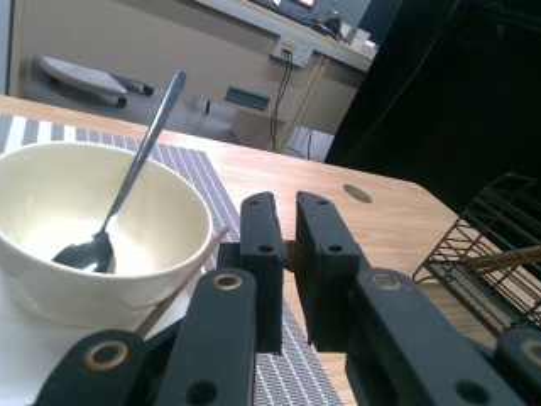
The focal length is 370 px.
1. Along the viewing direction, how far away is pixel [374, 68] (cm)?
I'd estimate 154 cm.
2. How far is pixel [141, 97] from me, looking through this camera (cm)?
Depth: 214 cm.
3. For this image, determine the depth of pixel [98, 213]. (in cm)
Its depth is about 24 cm.
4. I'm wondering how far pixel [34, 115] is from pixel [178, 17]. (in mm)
It comes to 1144 mm.
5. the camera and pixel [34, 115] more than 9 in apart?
yep
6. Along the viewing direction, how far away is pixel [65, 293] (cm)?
Somewhere near 16 cm.
